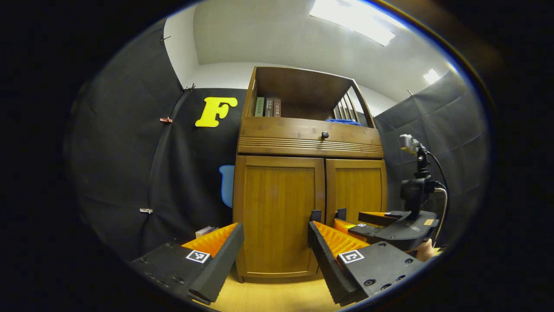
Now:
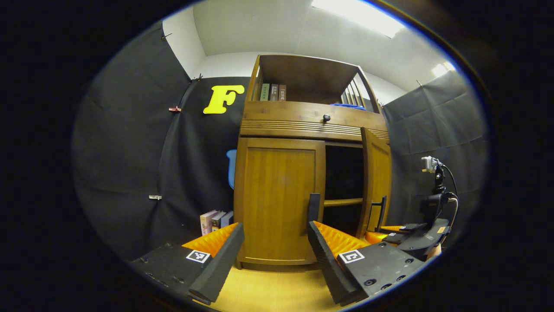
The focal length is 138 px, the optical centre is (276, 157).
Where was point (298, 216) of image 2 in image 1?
[299, 232]
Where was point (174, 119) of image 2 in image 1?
[165, 131]
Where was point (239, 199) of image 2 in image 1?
[239, 218]
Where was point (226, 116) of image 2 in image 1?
[218, 130]
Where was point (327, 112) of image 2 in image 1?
[325, 128]
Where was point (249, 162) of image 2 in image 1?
[247, 180]
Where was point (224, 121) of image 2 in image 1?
[217, 135]
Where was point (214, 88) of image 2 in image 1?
[206, 100]
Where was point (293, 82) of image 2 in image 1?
[288, 96]
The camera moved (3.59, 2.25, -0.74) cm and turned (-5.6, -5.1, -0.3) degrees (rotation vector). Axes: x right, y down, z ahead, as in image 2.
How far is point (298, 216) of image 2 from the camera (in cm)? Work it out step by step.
In image 1: (299, 232)
Lens distortion: too large to triangulate
Estimated depth ≈ 39.3 cm
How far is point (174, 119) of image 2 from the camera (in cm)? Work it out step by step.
In image 1: (165, 131)
Lens distortion: too large to triangulate
Estimated depth ≈ 79.3 cm
